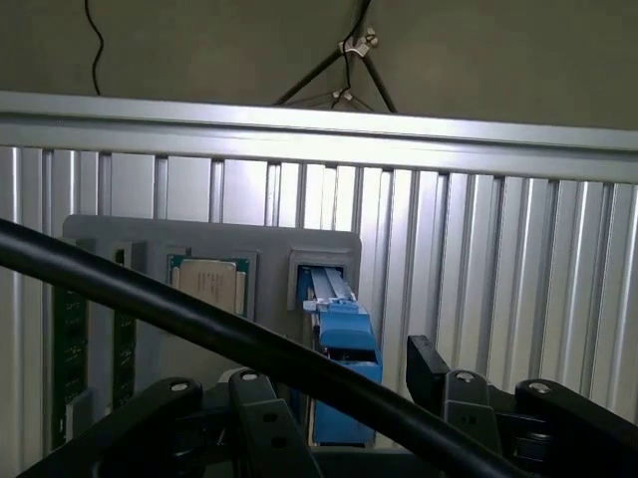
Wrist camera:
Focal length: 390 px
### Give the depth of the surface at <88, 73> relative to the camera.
106.8 cm

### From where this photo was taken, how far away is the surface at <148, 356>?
27.2 cm

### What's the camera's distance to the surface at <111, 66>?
106.8 cm

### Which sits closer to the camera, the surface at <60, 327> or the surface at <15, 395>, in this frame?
the surface at <60, 327>

